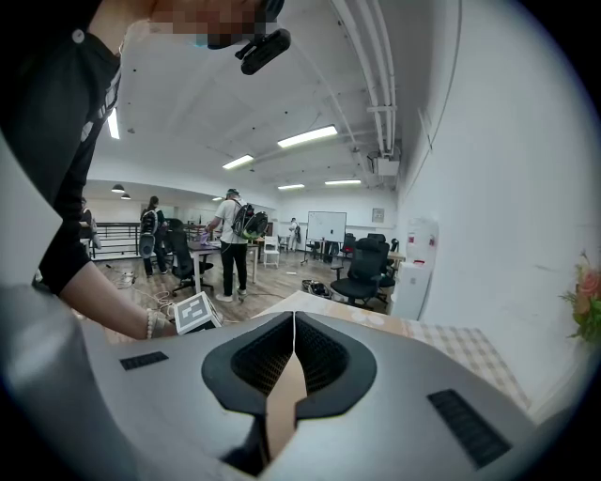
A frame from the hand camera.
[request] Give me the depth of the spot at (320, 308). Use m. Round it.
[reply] I'd estimate 0.6 metres.
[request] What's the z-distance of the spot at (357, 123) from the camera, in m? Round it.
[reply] Close to 2.4 metres.
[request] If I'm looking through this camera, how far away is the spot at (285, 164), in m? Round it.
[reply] Estimated at 4.6 metres.
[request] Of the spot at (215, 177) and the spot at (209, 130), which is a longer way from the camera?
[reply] My answer is the spot at (215, 177).
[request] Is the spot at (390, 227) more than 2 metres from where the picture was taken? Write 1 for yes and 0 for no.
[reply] 1
